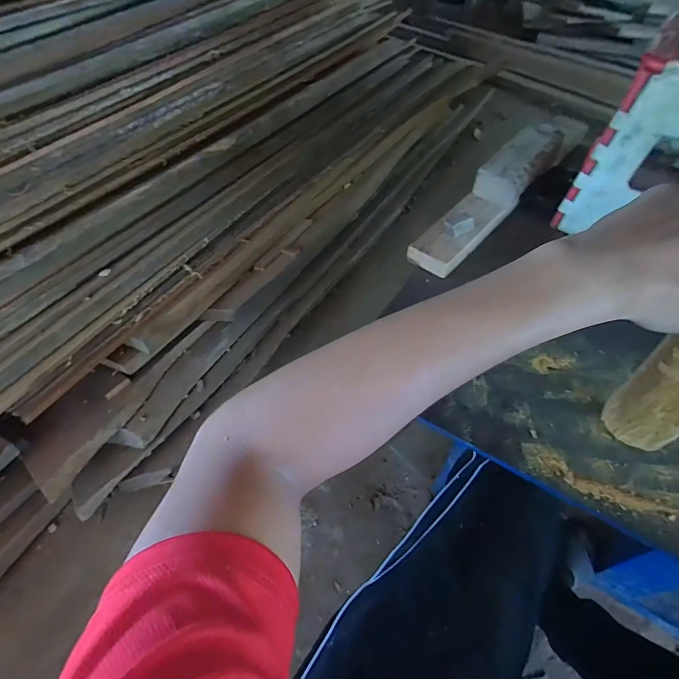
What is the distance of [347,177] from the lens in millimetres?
1515

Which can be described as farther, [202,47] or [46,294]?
[202,47]

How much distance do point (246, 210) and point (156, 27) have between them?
0.508 meters

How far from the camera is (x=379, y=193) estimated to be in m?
1.567

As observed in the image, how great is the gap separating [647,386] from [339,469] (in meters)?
0.256

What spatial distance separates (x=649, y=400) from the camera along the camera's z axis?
32.5 cm

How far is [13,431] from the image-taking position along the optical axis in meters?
1.052

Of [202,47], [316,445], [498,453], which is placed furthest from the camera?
[202,47]

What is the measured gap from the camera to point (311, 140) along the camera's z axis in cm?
141.0

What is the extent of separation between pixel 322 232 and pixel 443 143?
0.905 meters

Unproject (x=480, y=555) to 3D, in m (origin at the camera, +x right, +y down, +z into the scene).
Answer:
(0.159, 0.244, 0.462)

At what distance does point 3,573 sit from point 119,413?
0.445 meters

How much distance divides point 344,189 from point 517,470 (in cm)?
132.5

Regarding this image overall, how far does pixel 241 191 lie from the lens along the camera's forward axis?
1247 mm

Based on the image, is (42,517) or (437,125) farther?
(437,125)

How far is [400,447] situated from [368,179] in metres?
1.007

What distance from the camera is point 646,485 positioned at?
1.162ft

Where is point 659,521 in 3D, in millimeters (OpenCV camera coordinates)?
(264, 150, 338)

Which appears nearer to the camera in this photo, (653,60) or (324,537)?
(653,60)

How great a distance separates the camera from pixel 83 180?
1022mm

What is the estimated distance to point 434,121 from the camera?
187.4cm

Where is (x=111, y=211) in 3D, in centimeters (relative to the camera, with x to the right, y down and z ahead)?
(-58.5, -32.9, 105.0)

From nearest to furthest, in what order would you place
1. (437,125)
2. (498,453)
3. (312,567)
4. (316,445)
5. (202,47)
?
(316,445) < (498,453) < (312,567) < (202,47) < (437,125)
